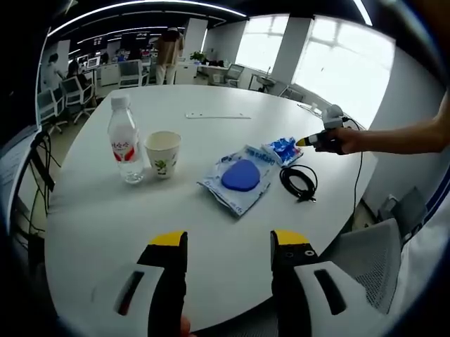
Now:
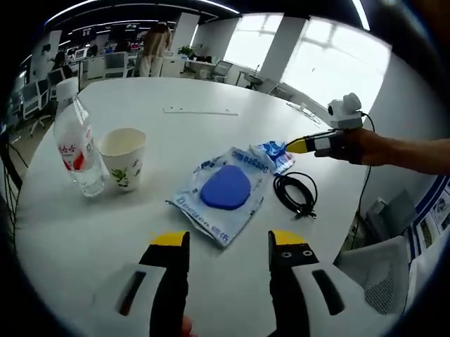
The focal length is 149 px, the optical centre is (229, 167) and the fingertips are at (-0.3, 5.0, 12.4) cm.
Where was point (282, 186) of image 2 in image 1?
[287, 176]
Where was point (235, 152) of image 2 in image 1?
[248, 149]
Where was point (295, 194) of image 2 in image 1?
[298, 183]
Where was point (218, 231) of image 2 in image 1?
[235, 205]
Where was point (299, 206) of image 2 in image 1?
[301, 191]
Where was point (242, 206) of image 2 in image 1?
[253, 189]
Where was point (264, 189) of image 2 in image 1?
[270, 177]
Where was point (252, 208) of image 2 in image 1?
[261, 191]
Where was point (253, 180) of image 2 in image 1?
[262, 170]
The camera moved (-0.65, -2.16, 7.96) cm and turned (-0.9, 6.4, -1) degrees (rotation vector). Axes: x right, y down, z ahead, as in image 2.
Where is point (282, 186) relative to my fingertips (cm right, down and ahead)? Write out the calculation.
Match in image 1: (287, 176)
Lens distortion: too large to triangulate
Depth ≈ 30.6 cm
Right of the camera ≈ 11.4 cm
Down from the camera ≈ 4.1 cm
Offset = (right, down, depth) − fingertips = (11.4, 4.1, 30.6) − (-0.3, 5.0, 12.4) = (11.7, -0.9, 18.2) cm
Is that point where the fingertips would close? no
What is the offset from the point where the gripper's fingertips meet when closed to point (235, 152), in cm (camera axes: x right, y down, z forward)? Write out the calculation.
Match in image 1: (248, 149)
Lens distortion: small
Without the rotation = (248, 149) rotated by (0.9, -6.4, 1) degrees = (232, 147)
Disparity in y = 147 − 152 = -5 px, too small to triangulate
Depth ≈ 32.9 cm
Right of the camera = (x − centre x) × depth / focal length = (235 − 229) × 32.9 / 149 = 1.3 cm
Down from the camera = (y − centre y) × depth / focal length = (152 − 167) × 32.9 / 149 = -3.3 cm
Offset = (right, down, depth) − fingertips = (1.3, -3.3, 32.9) − (-0.3, 5.0, 12.4) = (1.6, -8.3, 20.5) cm
Is that point where the fingertips would close? no
